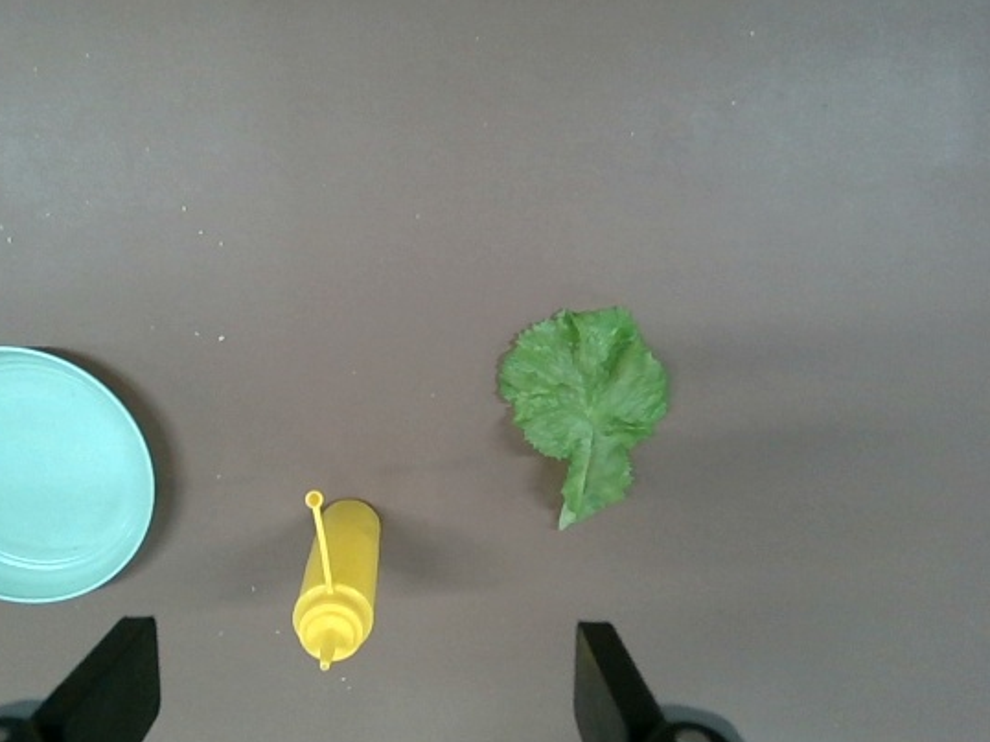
**Question:** From the camera's view, the space between the yellow squeeze bottle @ column 335, row 601 and the green lettuce leaf lies on which side of the green lettuce leaf, left or right?
**Answer:** Left

**Question:** In a NumPy image array indexed as img[row, col] with row 0 at the top, is the row index of the green lettuce leaf larger than that of the yellow squeeze bottle @ column 335, row 601?
**Answer:** No

**Question:** Were the green lettuce leaf swapped with the yellow squeeze bottle @ column 335, row 601, would the green lettuce leaf move toward the left side of the frame?
**Answer:** Yes

